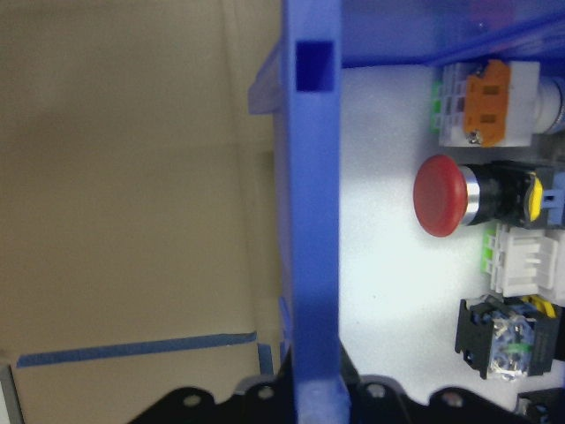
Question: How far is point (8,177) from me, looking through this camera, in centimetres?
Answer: I'd estimate 29 centimetres.

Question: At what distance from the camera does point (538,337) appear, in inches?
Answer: Roughly 8 inches from the viewpoint.

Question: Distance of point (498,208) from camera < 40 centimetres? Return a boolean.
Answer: True

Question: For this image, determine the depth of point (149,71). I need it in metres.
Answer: I'd estimate 0.28 metres.

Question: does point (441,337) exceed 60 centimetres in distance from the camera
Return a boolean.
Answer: False

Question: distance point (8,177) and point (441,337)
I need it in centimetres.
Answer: Around 31 centimetres, point to point.

